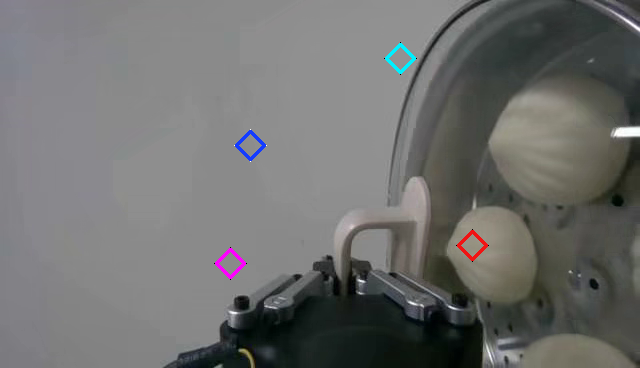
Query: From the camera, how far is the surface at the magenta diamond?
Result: approximately 54.4 centimeters
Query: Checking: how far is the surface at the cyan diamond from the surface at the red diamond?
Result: approximately 36.3 centimeters
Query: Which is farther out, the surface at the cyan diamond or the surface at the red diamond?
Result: the surface at the cyan diamond
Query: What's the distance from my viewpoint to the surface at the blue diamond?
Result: approximately 52.3 centimeters
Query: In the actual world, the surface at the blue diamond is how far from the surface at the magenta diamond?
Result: approximately 19.7 centimeters
